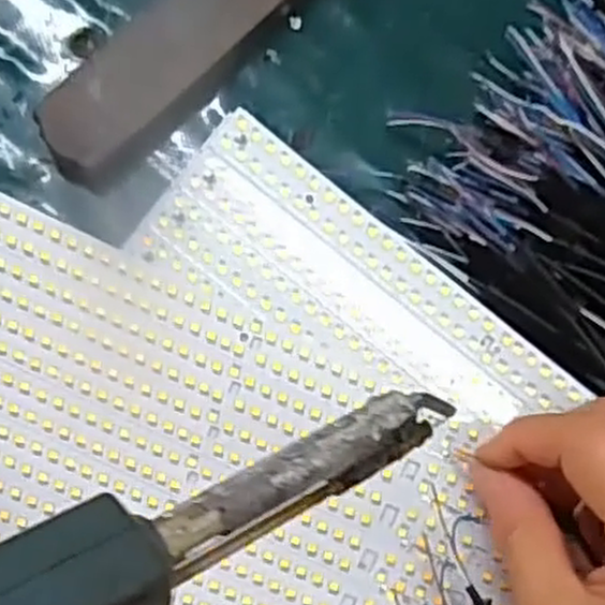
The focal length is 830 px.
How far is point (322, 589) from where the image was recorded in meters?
0.290

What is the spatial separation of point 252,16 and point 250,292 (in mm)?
112

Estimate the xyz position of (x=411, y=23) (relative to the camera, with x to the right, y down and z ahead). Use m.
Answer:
(0.042, -0.110, 0.362)

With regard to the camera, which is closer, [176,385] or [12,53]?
[176,385]

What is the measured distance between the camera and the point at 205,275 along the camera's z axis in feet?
0.997

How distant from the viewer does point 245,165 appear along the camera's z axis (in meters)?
0.310

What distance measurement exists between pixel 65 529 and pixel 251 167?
0.171 metres

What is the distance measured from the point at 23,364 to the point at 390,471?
5.45 inches

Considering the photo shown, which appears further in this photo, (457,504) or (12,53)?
(12,53)

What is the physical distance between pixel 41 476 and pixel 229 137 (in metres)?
0.140

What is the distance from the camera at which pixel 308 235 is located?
31.0cm

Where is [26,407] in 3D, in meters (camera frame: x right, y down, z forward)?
(-0.100, 0.038, 0.289)

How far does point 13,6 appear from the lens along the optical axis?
1.135ft

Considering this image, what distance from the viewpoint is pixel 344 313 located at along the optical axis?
0.308 meters

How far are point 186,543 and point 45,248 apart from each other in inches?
5.92

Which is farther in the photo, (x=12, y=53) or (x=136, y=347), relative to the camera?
(x=12, y=53)

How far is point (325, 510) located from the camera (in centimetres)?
29.5

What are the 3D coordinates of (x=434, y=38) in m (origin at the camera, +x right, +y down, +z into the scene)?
(0.052, -0.104, 0.361)

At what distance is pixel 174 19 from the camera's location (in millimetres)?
341

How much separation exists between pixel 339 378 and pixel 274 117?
0.114 metres

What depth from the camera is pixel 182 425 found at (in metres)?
0.294
